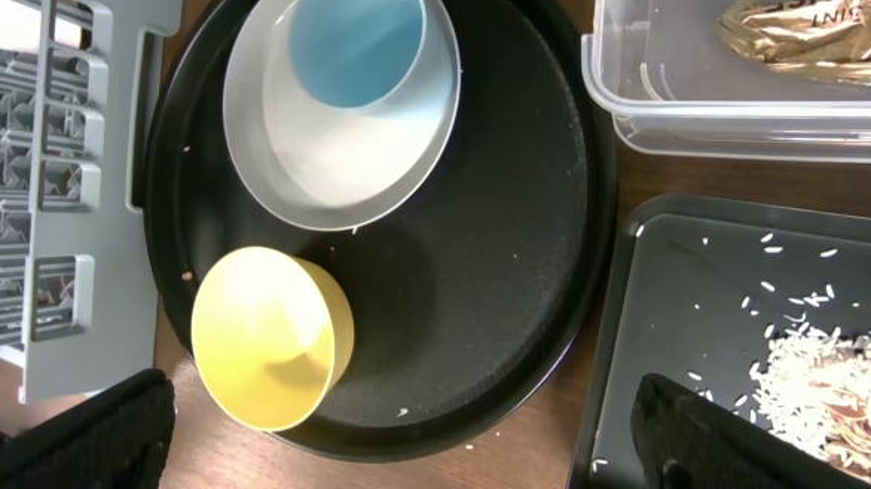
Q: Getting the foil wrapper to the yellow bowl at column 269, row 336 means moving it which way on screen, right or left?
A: left
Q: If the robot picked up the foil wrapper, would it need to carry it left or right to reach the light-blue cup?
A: left
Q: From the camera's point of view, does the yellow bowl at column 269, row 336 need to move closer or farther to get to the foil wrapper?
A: closer
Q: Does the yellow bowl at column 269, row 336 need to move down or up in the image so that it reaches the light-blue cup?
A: up
